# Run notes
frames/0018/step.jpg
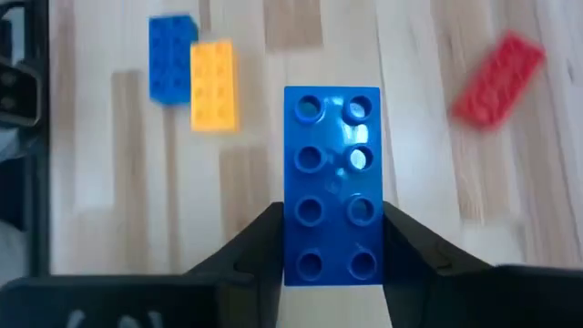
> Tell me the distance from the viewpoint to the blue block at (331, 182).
0.091 metres
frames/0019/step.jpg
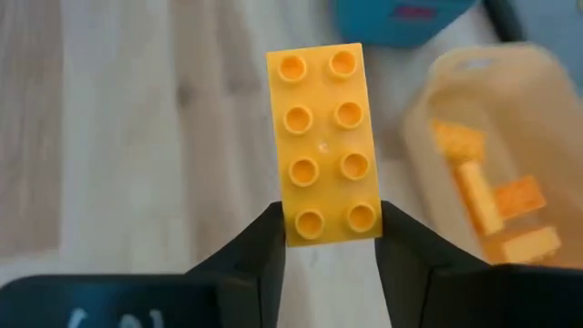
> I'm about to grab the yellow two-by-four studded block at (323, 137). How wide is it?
0.030 metres
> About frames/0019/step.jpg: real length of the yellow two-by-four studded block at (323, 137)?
0.062 metres
